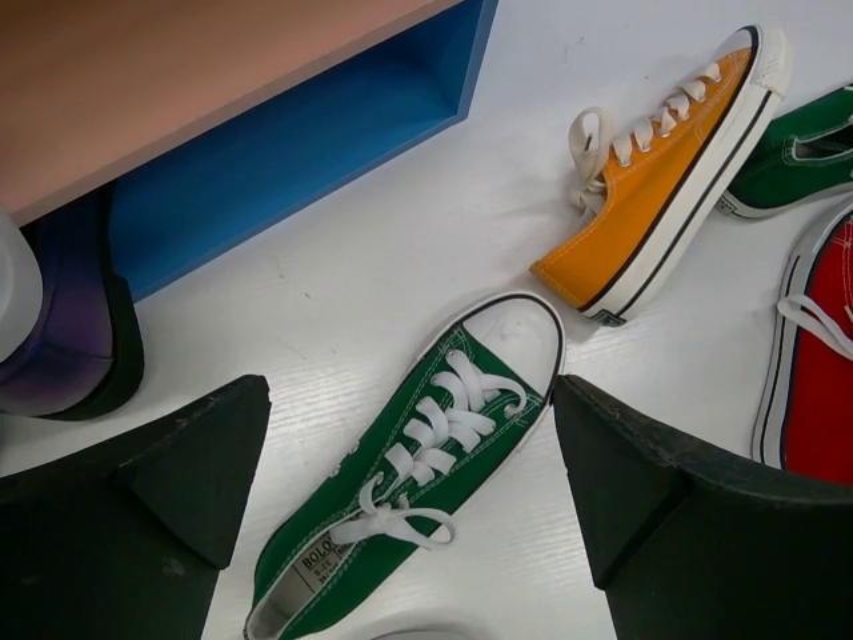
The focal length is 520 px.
Operator: Turning the photo upside down by spinning it 180 degrees, on which side would the orange shoe seen at (656, 179) appear, right or left?
Robot: left
Operator: To centre the orange shoe seen at (656, 179) in the frame, would a right or left pan of the camera help?
Robot: right
Operator: Moving your eyes downward from the top of the picture, which do you hit first: the red shoe seen at (804, 426) or the orange shoe seen at (656, 179)?
Robot: the orange shoe
Operator: Cropping slivers off the image's lower edge, which object is lost sooner, the red shoe seen at (804, 426) or the orange shoe seen at (656, 179)?
Robot: the red shoe
